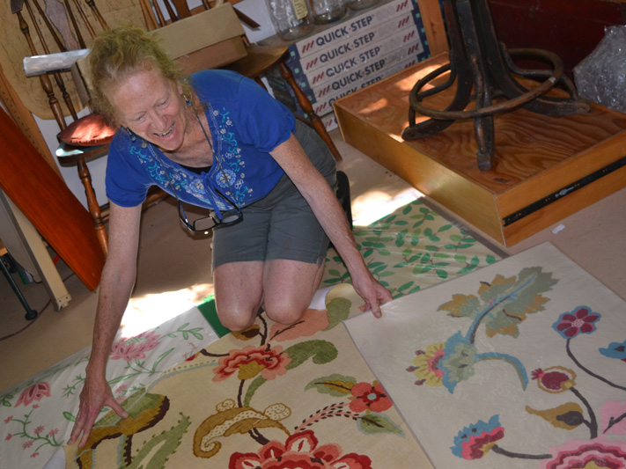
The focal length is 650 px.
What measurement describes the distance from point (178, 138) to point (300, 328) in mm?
763

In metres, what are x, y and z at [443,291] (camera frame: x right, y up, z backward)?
(0.41, -0.18, -2.04)

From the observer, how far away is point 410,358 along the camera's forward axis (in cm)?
183

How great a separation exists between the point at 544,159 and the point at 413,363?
89 cm

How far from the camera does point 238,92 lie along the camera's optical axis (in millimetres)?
1845

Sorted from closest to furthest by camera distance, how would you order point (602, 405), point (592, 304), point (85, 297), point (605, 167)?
point (602, 405) → point (592, 304) → point (605, 167) → point (85, 297)

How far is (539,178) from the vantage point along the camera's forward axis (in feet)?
6.96

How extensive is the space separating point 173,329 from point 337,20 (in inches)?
73.8

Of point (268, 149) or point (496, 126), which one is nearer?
point (268, 149)

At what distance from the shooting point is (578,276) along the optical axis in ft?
6.30

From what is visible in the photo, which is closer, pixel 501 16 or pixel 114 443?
pixel 114 443

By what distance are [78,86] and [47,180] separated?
0.53 metres

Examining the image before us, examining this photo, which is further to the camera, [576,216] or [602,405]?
[576,216]

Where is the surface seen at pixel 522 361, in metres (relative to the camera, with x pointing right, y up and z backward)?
(0.55, -0.33, -1.70)

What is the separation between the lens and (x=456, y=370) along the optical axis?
1747 millimetres

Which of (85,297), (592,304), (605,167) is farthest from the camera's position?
(85,297)

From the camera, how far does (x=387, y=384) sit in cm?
177

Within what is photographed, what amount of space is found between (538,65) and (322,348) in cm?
180

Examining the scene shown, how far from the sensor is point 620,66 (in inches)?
94.4

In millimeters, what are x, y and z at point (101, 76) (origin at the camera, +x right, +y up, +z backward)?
(-520, 388, -1588)

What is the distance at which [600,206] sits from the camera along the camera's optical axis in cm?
221

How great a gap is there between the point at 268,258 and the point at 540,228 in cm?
93

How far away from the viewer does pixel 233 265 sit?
7.13 feet
